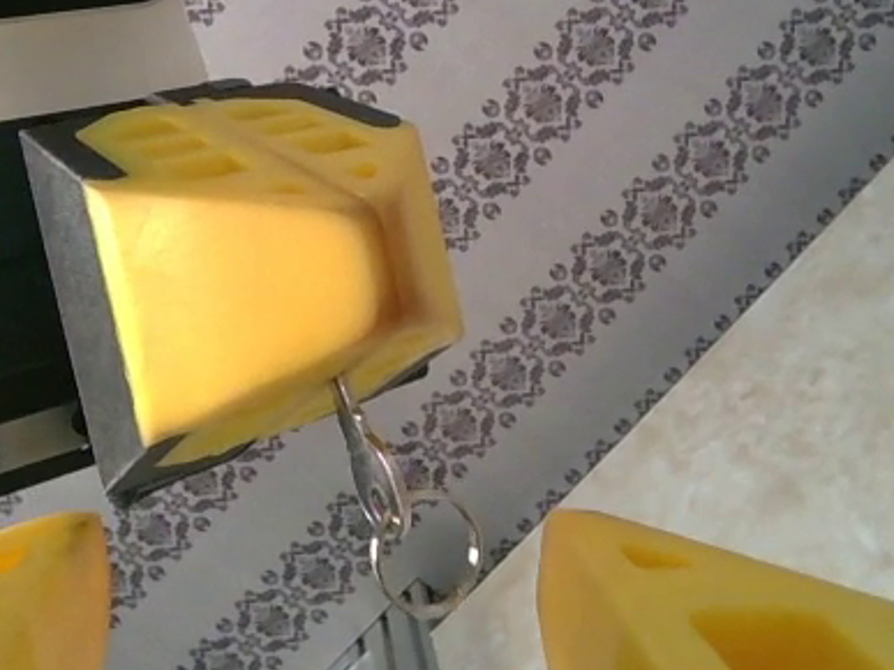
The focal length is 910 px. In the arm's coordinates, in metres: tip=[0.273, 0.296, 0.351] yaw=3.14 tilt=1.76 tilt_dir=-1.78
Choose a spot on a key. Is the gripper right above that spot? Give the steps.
Key: at (366, 456)
Going straight down, the gripper lands: below the picture
Error right in the picture ≈ 0.001 m
Error up in the picture ≈ 0.032 m
Picture right, in the arm's axes = (cos(yaw), sin(yaw)) = (cos(3.14), sin(3.14)) = (-1.000, 0.002)
Picture up, in the arm's axes = (-sin(yaw), cos(yaw)) = (-0.002, -1.000)
Move = error right * picture right + error up * picture up = 0.001 * (-1.000, 0.002) + 0.032 * (-0.002, -1.000) = (-0.001, -0.032) m
New position = tip + move = (0.273, 0.296) + (-0.001, -0.032) = (0.272, 0.264) m
Length of the move = sqrt((-0.001)^2 + (-0.032)^2) = 0.032 m
Lined up (within 0.02 m)? 0.032 >= 0.02, so no
